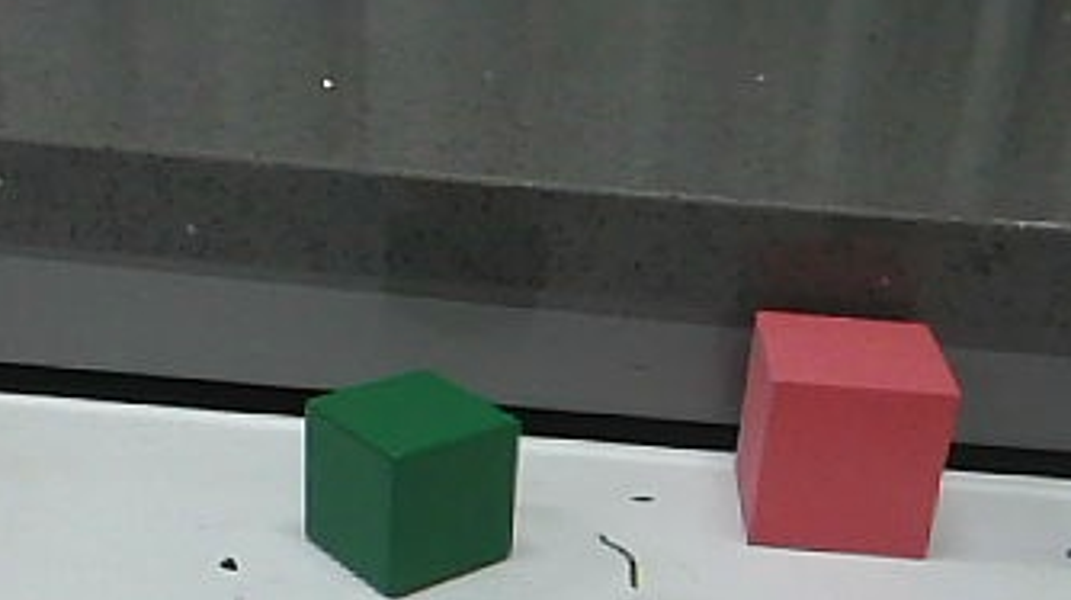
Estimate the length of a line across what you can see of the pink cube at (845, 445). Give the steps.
Physical span ≈ 8.1 cm
Edge pixels: (838, 551), (855, 318)
Span in the image = √((855 − 838)² + (551 − 318)²) = 234 px
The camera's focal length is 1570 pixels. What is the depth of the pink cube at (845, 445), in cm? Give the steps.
Distance from the camera = focal length × physical span ÷ span in the image = 1570 × 8.1 ÷ 234 = 54.3 cm
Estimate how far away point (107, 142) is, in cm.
54.8
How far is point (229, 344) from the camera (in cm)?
58.0
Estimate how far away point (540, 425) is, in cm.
59.0
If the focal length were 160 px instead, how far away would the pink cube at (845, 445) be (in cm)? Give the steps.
Distance from the camera = focal length × physical span ÷ span in the image = 160 × 8.1 ÷ 234 = 5.5 cm
